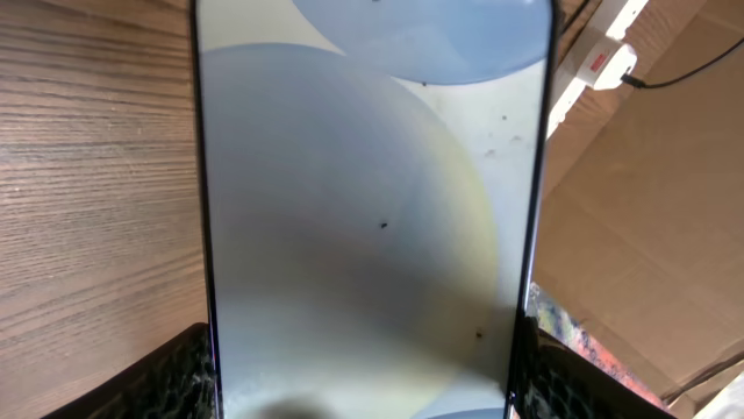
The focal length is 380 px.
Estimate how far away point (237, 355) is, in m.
0.088
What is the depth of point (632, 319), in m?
0.830
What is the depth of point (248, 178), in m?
0.079
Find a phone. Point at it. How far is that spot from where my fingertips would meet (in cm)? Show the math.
Where the fingertips would meet: at (369, 344), depth ≈ 9.5 cm
Phone: at (373, 98), depth ≈ 7.6 cm
Forward = object depth - fingertip depth = 7.6 - 9.5 = -1.9 cm
Right of the fingertips ≈ 0.1 cm
Down from the fingertips ≈ -5.6 cm
Distance = √(forward² + right² + down²) = √((-1.9)² + 0.1² + (-5.6)²) = 5.9 cm
